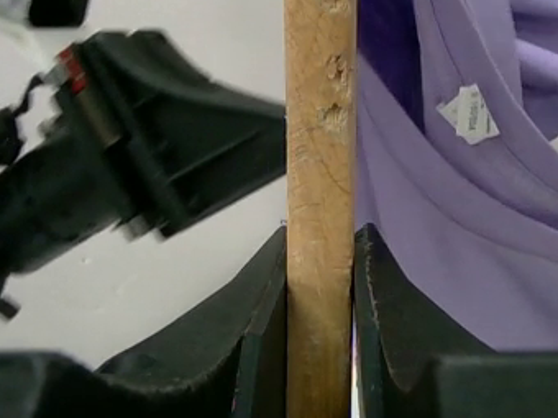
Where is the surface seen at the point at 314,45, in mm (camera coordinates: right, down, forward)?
(6, -26, 102)

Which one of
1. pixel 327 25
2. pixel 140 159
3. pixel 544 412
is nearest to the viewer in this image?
pixel 544 412

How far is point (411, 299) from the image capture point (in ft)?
0.327

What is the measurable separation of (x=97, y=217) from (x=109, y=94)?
0.225ft

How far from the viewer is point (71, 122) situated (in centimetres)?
30.6

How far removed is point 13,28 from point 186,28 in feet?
1.896

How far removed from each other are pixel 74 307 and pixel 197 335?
808 millimetres

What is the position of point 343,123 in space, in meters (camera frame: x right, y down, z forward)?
(0.011, -0.014, 0.107)

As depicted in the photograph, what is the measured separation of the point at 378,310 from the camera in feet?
0.314

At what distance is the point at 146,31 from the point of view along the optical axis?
337 mm

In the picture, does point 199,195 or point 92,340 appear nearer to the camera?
point 199,195

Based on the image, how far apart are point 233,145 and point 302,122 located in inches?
7.80

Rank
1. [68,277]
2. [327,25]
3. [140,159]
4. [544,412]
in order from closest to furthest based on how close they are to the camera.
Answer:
[544,412]
[327,25]
[140,159]
[68,277]

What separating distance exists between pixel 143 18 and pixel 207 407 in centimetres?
83.0

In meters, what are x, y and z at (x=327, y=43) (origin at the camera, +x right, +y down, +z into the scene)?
(0.008, -0.027, 0.102)

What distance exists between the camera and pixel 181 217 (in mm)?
307

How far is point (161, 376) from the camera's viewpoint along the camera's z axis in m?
0.073

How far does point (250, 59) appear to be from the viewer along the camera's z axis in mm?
932

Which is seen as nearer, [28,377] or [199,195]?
[28,377]

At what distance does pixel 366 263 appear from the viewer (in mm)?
118

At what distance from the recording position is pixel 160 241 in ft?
2.961

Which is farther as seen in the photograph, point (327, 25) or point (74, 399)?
point (327, 25)
